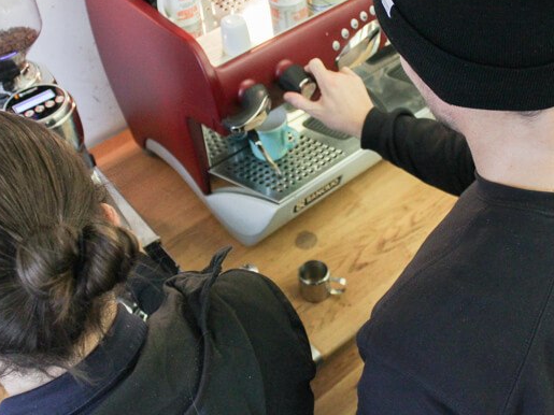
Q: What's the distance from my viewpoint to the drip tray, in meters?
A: 1.96
